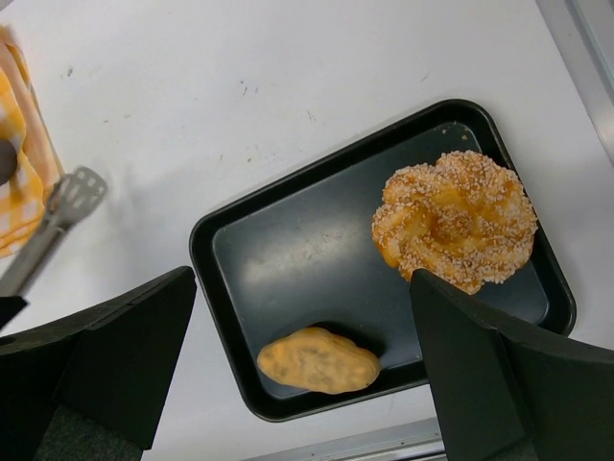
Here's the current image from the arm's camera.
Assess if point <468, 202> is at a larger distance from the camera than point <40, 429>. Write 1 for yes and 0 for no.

1

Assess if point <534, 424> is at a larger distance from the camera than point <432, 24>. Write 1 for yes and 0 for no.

0

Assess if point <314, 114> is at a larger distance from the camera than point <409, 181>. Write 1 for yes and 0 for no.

1

